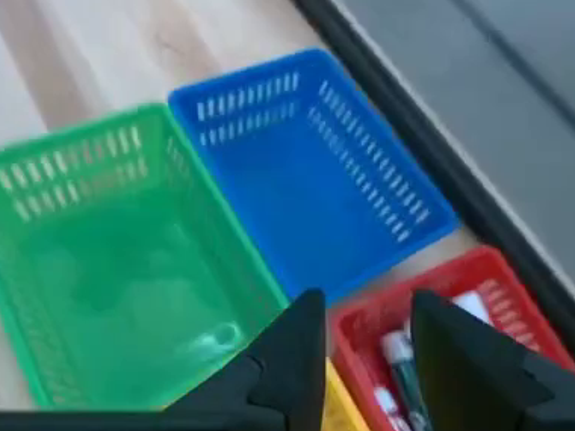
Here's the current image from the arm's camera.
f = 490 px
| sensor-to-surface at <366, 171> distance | 33 cm |
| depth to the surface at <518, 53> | 184 cm |
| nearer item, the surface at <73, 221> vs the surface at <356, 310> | the surface at <356, 310> |
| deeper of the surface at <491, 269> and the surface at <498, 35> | the surface at <498, 35> |
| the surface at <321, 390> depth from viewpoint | 9 cm |
